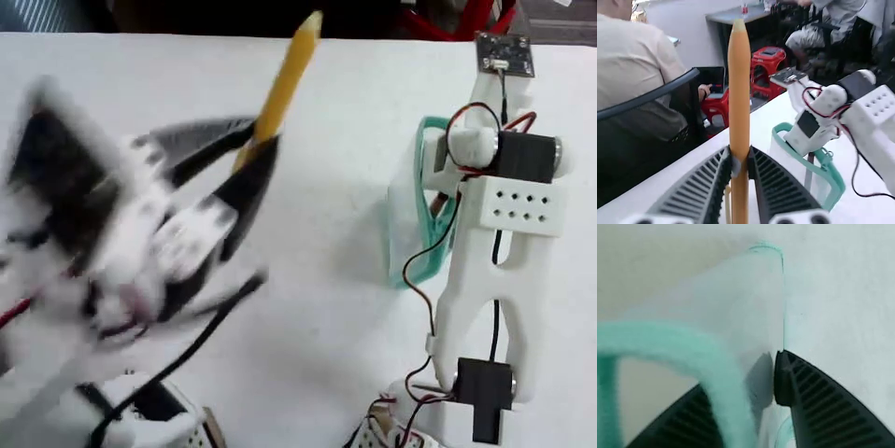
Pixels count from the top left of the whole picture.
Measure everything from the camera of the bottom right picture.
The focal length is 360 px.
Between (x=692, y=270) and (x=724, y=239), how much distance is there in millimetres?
35

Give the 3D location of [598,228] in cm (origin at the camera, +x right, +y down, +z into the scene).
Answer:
(-11.3, -8.4, 29.1)

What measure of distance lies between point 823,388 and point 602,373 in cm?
6.5

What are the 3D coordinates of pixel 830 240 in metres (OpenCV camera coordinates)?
(0.065, -0.074, 0.269)

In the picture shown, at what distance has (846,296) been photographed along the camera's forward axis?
0.273m

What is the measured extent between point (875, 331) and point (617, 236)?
0.214 m

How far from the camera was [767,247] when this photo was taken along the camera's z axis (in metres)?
0.275

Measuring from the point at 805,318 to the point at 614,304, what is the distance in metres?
0.149

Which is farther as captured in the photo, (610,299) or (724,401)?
(610,299)

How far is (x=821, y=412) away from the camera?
0.102 metres

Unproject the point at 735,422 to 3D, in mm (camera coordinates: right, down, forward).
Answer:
(-3, 25, 105)

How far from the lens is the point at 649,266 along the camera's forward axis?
289 millimetres

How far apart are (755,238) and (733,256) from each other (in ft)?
0.074

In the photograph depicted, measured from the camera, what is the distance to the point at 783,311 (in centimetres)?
27.2

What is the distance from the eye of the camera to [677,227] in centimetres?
28.3

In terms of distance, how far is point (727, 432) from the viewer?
104 mm

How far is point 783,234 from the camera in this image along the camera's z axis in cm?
27.3

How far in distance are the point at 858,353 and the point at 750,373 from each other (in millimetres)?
172

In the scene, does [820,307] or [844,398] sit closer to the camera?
[844,398]

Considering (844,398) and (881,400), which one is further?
(881,400)

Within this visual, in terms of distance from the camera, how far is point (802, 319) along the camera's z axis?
279 mm
